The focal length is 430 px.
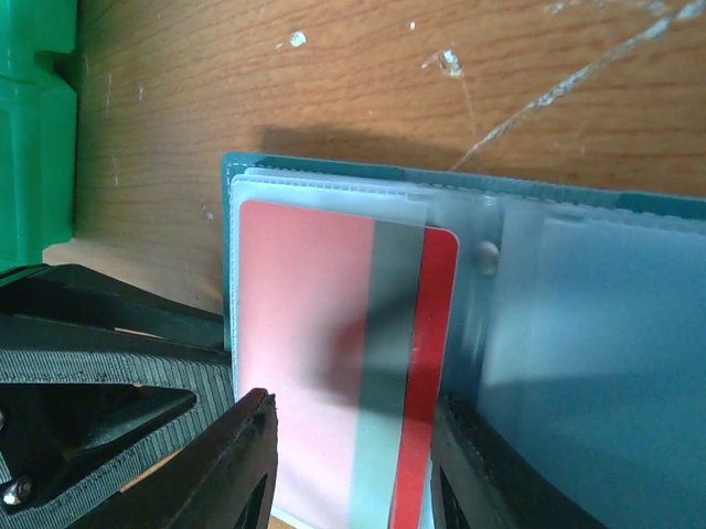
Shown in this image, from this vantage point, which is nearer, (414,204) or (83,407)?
(414,204)

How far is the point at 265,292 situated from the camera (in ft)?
0.352

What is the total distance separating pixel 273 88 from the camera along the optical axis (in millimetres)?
125

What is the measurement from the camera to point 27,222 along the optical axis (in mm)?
233

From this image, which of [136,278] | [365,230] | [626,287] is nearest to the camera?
[626,287]

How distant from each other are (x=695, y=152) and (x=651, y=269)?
1.8cm

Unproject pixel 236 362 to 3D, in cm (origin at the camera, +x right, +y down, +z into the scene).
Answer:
(-3.2, 2.7, 11.9)

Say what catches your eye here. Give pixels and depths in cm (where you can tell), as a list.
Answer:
- clear sleeve [310,197]
- red credit card [321,310]: 9.9 cm

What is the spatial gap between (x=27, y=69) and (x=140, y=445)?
185mm

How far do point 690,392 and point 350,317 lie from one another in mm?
60

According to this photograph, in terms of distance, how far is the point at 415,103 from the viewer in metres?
0.093

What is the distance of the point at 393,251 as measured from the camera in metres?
0.086

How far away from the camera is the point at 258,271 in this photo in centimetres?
10.7

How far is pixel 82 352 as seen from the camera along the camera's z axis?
10.8 centimetres

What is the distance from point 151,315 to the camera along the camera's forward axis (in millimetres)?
142

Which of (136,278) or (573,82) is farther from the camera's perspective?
(136,278)

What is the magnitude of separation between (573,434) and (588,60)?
6.4 centimetres

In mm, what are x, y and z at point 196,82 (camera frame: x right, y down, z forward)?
(-55, -64, 152)
